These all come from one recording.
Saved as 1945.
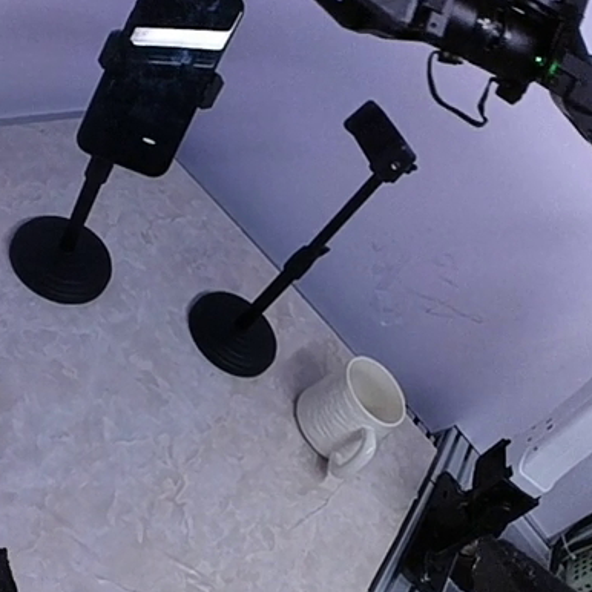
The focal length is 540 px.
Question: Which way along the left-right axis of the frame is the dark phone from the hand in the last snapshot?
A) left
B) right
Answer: A)

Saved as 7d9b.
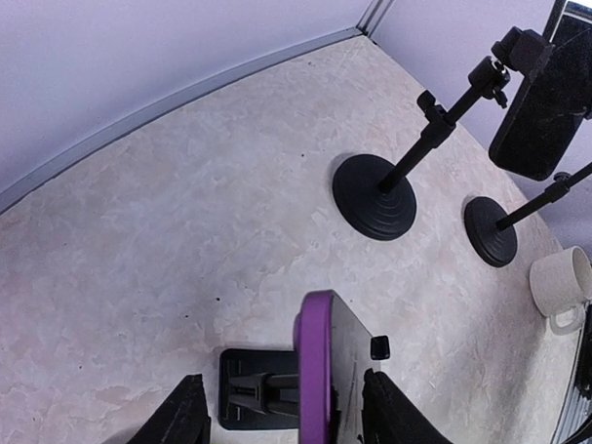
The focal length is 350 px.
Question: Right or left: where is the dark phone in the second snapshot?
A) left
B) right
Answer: B)

